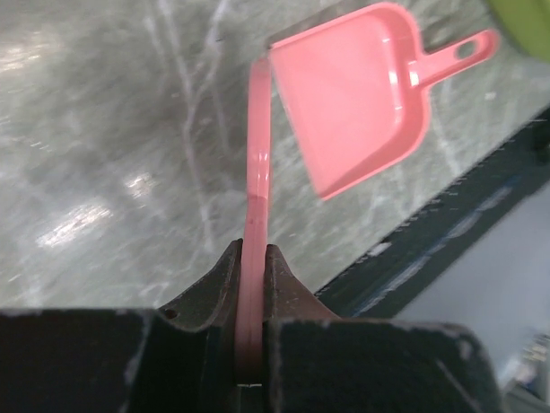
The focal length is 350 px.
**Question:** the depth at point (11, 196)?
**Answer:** Roughly 22.3 centimetres.

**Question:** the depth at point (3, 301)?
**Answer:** Roughly 24.0 centimetres.

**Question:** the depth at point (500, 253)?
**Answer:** Roughly 53.7 centimetres.

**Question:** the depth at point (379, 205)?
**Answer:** Roughly 38.6 centimetres.

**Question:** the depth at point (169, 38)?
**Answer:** Roughly 23.9 centimetres.

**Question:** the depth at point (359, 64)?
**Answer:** Roughly 31.6 centimetres.

